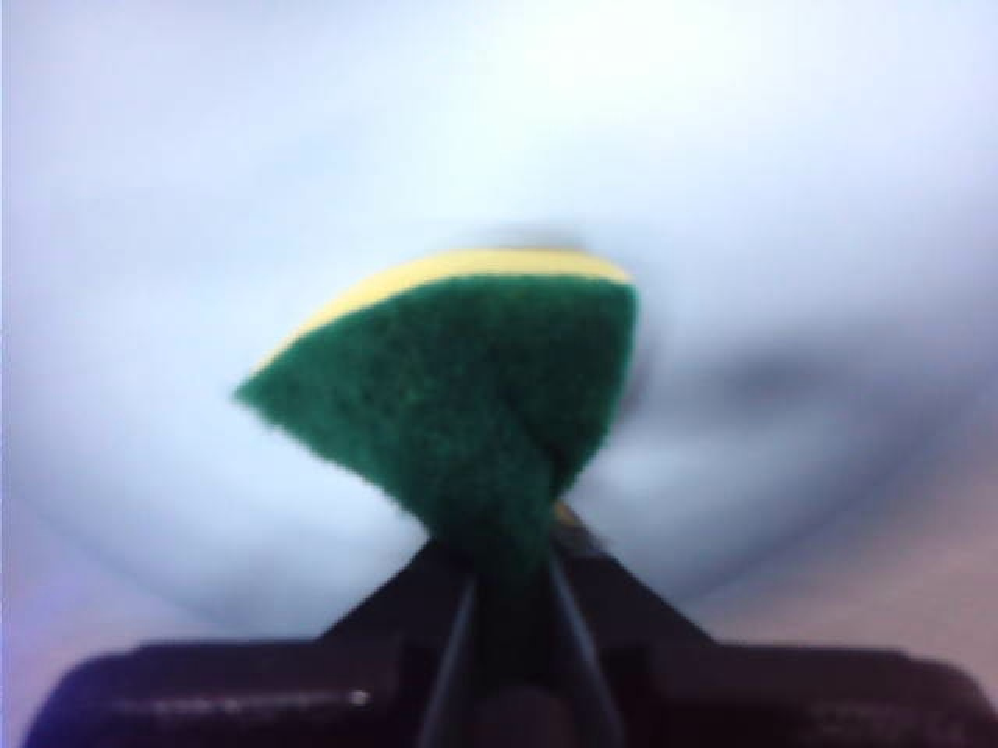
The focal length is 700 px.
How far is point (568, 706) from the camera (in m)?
0.097
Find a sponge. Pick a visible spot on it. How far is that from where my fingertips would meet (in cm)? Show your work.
Where the fingertips would meet: at (510, 507), depth ≈ 13.4 cm
Sponge: at (459, 381), depth ≈ 12.3 cm
Forward = object depth - fingertip depth = 12.3 - 13.4 = -1.1 cm
Right of the fingertips ≈ -0.9 cm
Down from the fingertips ≈ -2.4 cm
Distance = sqrt(forward^2 + right^2 + down^2) = sqrt((-1.1)^2 + (-0.9)^2 + (-2.4)^2) = 2.8 cm
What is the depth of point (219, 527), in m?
0.180
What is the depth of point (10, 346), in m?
0.157
